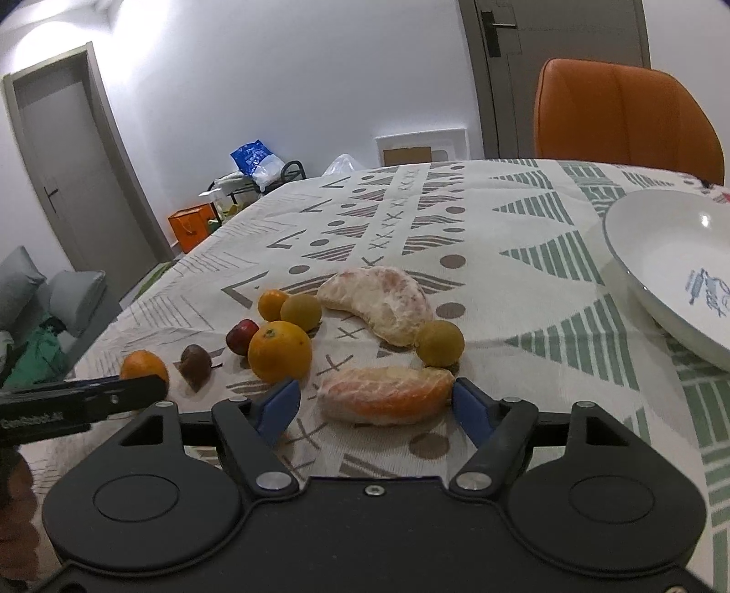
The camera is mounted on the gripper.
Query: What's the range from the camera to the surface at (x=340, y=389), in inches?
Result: The depth is 6.3 in.
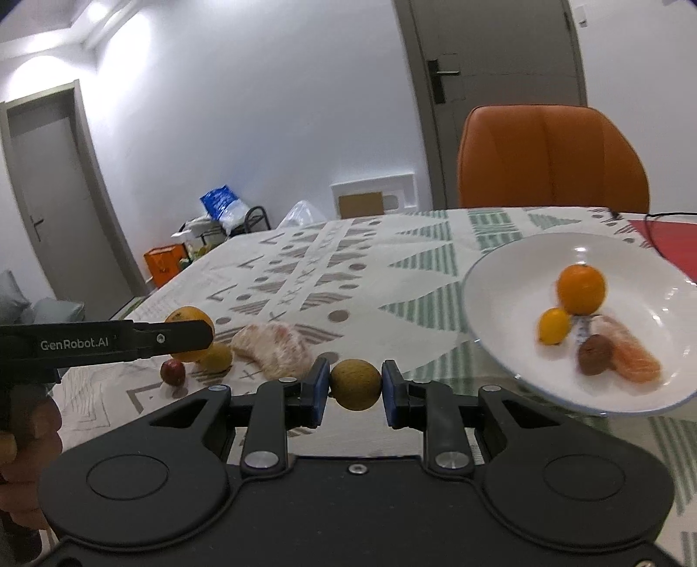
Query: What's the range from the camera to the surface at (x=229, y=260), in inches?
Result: The depth is 19.5 in.
